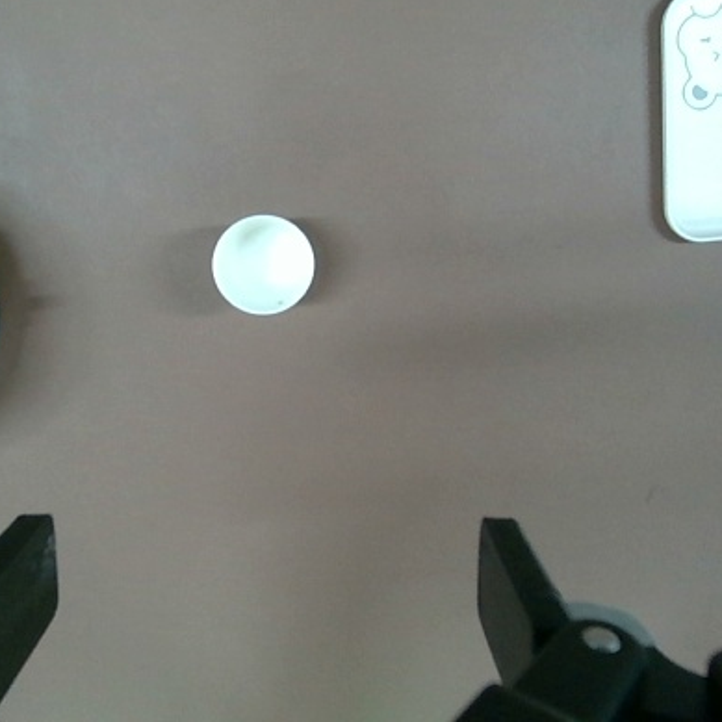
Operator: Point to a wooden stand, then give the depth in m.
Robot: I can't find the wooden stand in this picture.
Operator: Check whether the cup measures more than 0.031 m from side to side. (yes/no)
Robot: Yes.
